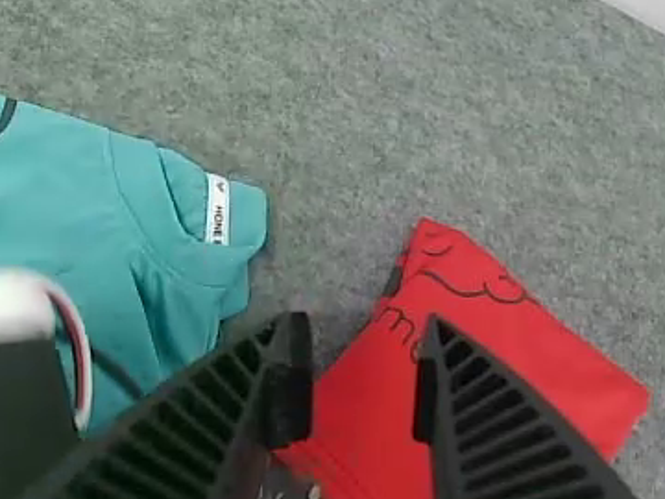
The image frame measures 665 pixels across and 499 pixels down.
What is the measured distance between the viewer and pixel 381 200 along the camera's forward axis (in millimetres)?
445

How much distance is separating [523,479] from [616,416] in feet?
1.145

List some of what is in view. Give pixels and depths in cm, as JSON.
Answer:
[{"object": "folded red shirt", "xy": [544, 363], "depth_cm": 42.1}]

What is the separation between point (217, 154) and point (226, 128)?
0.016 m

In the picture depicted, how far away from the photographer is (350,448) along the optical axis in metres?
0.363

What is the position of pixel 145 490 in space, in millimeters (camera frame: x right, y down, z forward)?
(-21, 27, 95)

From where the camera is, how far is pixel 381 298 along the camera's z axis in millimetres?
416

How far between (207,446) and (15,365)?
0.182 feet

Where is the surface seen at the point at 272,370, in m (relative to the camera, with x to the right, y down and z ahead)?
(-0.009, 0.017, 0.122)

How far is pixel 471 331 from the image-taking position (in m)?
0.413

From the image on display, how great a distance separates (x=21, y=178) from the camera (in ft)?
1.155

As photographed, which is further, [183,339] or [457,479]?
[183,339]

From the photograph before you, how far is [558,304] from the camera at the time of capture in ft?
1.569

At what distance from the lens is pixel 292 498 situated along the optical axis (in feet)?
0.756

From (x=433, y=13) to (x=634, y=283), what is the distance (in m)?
0.210

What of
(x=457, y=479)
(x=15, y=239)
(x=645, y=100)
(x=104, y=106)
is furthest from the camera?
(x=645, y=100)

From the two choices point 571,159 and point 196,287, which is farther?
point 571,159

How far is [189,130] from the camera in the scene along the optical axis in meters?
0.406
